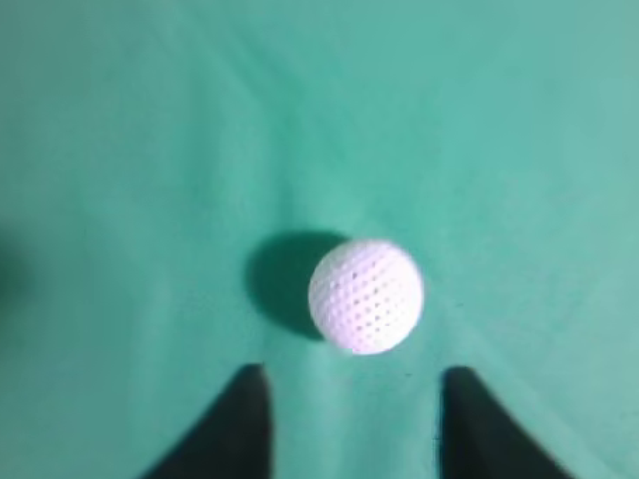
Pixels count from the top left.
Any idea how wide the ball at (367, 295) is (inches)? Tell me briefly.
For the ball at (367, 295), the width is 1.7 in.
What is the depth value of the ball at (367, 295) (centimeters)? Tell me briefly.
The ball at (367, 295) lies at roughly 24.5 cm from the camera.
